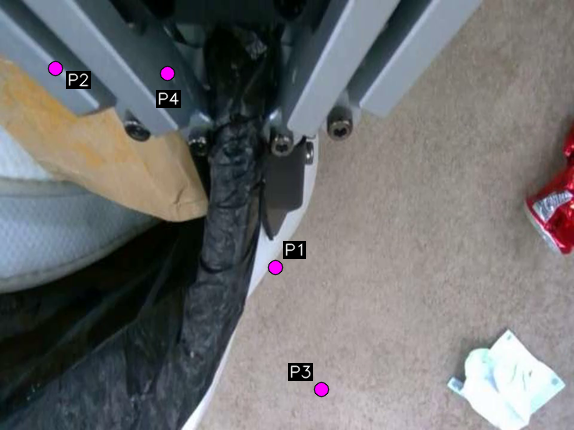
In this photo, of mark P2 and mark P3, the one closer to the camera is mark P2.
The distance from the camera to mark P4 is 8.0 centimetres.
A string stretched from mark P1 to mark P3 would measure 17.6 centimetres.
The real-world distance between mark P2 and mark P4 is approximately 2.5 centimetres.
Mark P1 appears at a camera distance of 42.9 centimetres.
